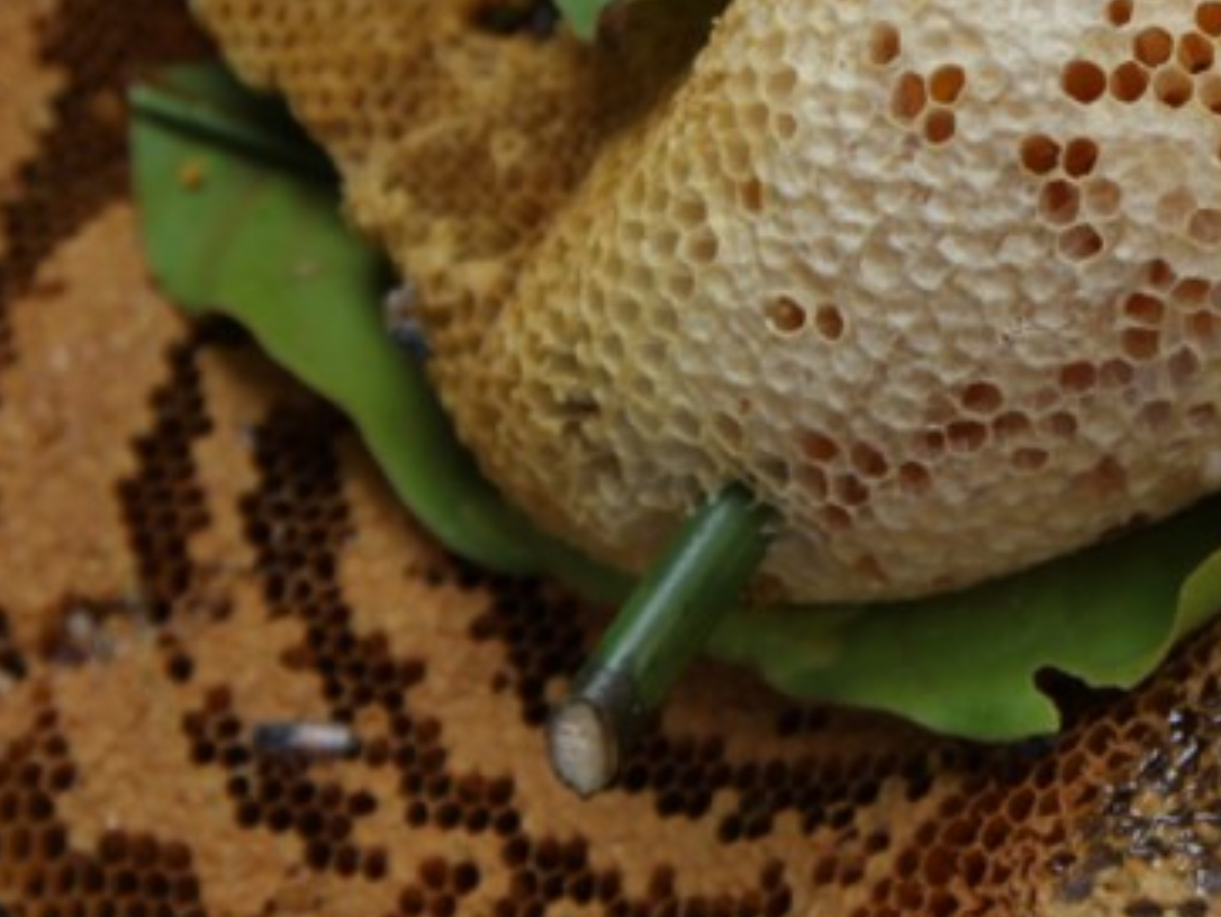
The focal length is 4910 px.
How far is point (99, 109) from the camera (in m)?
0.448
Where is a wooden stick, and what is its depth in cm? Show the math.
Location: (656, 638)
Edges: (561, 777), (753, 497)
Size in the image = sqrt((753 - 561)**2 + (777 - 497)**2) = 340 px
Real size ~ 2.7 cm
Depth = focal length * real size / size in the image = 4910 * 2.7 / 340 = 39.0 cm
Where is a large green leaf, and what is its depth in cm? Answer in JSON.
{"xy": [855, 655], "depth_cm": 40.0}
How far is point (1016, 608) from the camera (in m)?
0.395
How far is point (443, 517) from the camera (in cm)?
41.7
